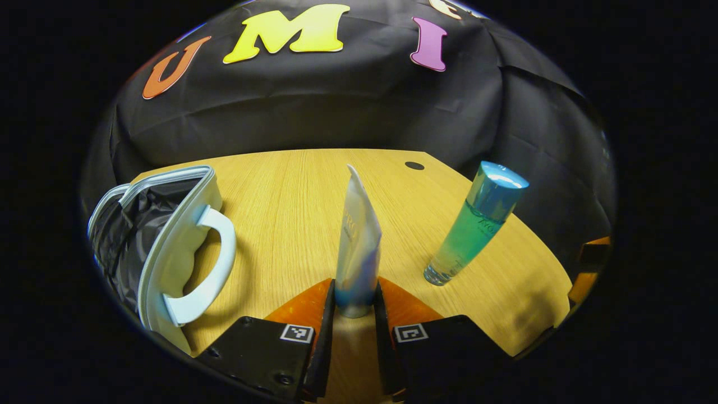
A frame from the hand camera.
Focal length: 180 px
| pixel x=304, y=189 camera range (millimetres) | 288 |
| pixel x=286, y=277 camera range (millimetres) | 150 |
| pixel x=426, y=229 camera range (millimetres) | 229 |
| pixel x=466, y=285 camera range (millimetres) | 151 |
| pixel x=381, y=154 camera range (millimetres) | 488 |
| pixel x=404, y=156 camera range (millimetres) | 496 |
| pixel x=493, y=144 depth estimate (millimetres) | 554 |
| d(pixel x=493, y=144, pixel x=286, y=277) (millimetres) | 842 |
